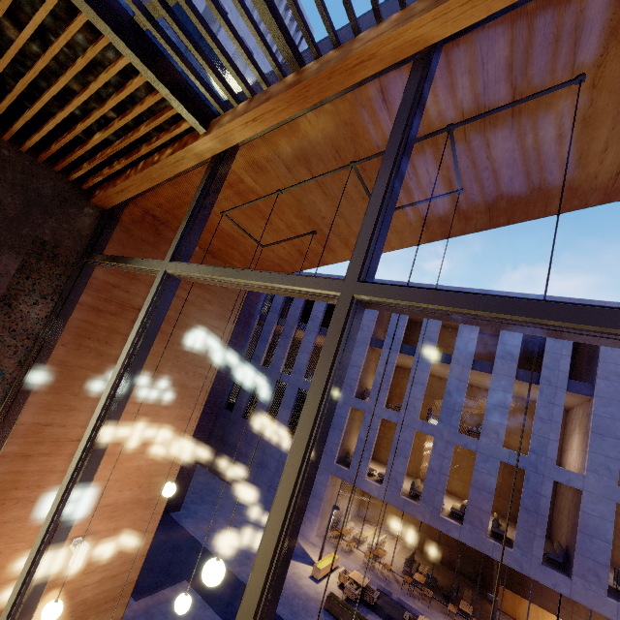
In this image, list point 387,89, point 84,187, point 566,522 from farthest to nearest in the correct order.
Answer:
point 566,522 > point 84,187 > point 387,89

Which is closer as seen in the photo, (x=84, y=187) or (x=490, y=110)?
(x=490, y=110)

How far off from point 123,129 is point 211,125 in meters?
1.11

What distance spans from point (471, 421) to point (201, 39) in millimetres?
24686

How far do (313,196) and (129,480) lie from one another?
17.6 ft

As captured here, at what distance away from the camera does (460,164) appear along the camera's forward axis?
3.53 meters

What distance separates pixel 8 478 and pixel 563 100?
729cm

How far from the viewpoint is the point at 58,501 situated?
99.0 inches

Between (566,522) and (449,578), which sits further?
(449,578)

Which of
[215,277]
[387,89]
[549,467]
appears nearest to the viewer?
[215,277]

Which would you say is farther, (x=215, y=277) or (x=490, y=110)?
(x=490, y=110)

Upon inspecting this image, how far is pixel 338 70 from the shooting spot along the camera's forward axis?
2.42 meters

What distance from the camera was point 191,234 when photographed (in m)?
3.10

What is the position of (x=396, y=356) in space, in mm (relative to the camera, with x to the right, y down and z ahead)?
(5262, 2792, 18812)

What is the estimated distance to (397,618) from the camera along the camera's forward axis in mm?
13508

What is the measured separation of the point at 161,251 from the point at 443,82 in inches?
171

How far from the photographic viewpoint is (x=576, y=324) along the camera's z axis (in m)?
1.25

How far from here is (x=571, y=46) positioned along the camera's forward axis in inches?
95.7

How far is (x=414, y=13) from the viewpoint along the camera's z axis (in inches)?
83.9

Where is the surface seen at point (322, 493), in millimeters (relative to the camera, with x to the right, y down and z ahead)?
(707, 10724, 18109)

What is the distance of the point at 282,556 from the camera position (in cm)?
157

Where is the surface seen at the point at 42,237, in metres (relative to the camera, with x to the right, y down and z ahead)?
(-3.24, -0.87, 3.75)

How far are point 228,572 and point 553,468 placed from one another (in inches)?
577
